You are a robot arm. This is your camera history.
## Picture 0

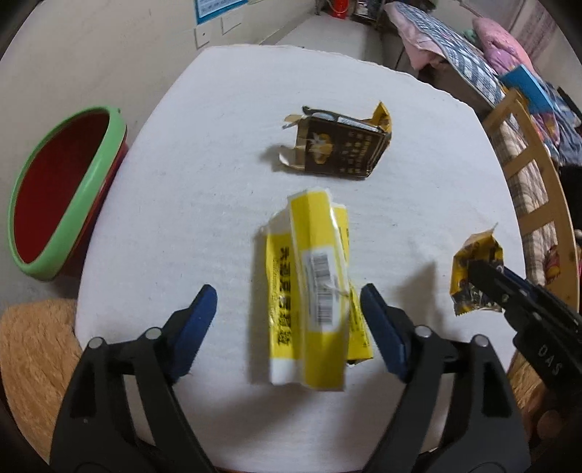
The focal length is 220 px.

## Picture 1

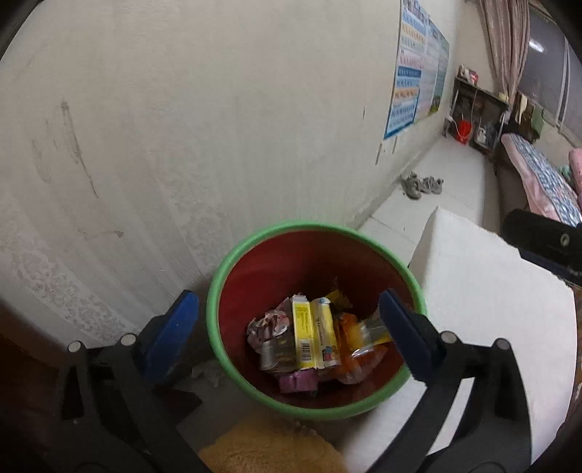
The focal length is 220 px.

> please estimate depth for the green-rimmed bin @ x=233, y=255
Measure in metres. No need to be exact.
About 0.26 metres
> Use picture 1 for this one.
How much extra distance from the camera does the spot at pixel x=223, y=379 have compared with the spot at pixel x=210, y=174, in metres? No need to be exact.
About 0.24 metres
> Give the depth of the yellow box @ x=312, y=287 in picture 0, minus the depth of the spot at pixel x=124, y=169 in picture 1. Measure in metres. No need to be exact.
-0.08 metres
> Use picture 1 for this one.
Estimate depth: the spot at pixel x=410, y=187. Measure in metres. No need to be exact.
About 1.11 metres
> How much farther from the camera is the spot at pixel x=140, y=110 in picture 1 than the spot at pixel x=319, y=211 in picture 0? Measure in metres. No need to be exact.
0.05 metres
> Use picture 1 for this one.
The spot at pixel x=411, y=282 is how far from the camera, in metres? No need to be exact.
About 0.23 metres
